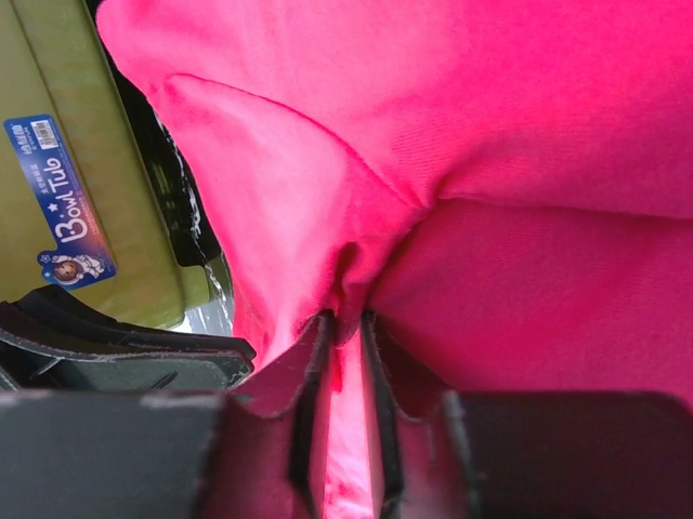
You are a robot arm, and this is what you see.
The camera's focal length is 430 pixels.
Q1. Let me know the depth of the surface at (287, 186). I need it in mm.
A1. 150

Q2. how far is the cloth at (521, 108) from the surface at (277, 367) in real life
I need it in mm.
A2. 70

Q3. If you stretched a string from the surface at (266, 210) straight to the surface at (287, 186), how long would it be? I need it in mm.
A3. 31

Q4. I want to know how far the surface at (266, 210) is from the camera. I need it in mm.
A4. 178

